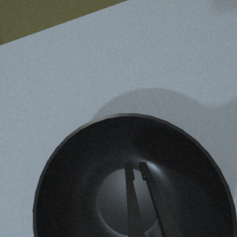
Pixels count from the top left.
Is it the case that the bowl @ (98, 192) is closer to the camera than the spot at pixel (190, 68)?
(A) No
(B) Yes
(B) Yes
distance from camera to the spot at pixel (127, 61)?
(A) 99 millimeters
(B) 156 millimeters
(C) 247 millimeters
(C) 247 millimeters
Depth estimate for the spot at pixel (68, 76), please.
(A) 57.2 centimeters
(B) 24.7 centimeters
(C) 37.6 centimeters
(B) 24.7 centimeters
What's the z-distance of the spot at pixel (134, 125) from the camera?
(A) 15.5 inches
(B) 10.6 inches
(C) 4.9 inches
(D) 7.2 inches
(D) 7.2 inches
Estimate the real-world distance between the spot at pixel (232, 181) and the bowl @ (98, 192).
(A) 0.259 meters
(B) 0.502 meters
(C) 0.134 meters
(C) 0.134 meters
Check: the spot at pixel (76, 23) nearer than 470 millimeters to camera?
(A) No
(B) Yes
(B) Yes
